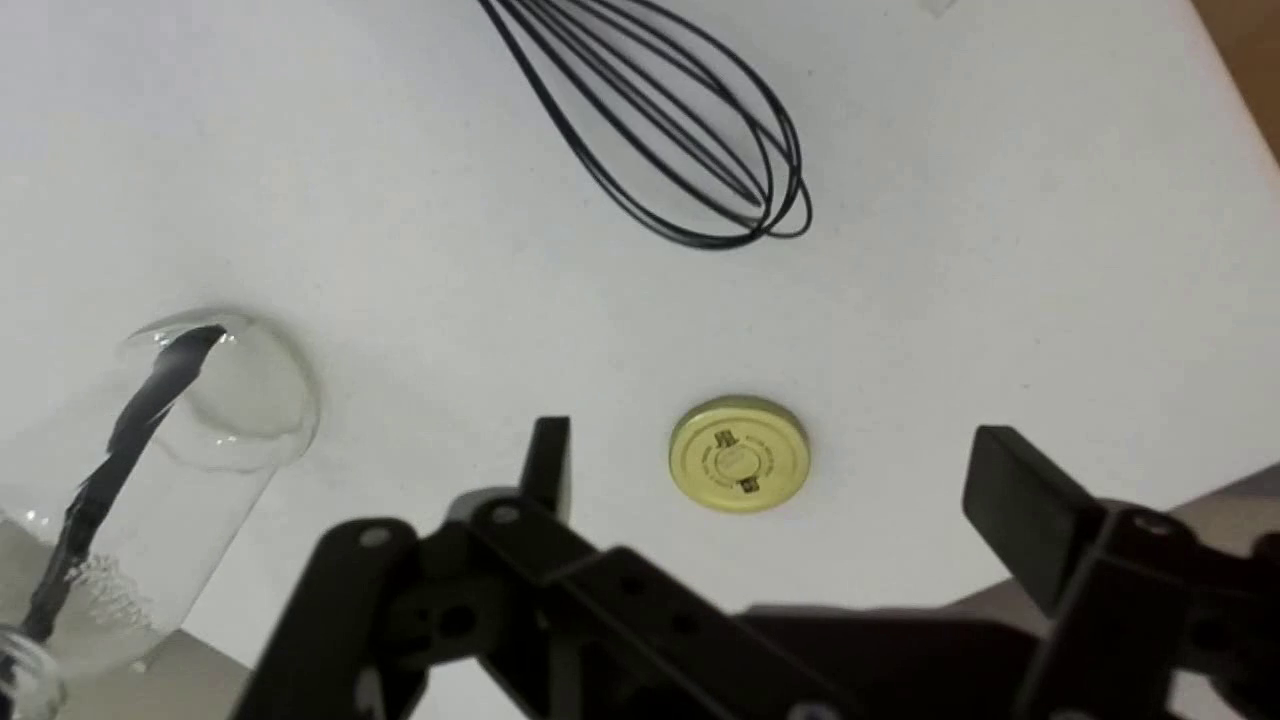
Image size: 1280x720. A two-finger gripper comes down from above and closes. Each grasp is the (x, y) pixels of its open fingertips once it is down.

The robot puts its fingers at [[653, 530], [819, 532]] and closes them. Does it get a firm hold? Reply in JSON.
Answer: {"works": false, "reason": "misses"}

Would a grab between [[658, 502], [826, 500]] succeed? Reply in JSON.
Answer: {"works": false, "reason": "slips"}

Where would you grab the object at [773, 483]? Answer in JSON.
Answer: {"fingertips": [[649, 454], [832, 450]]}

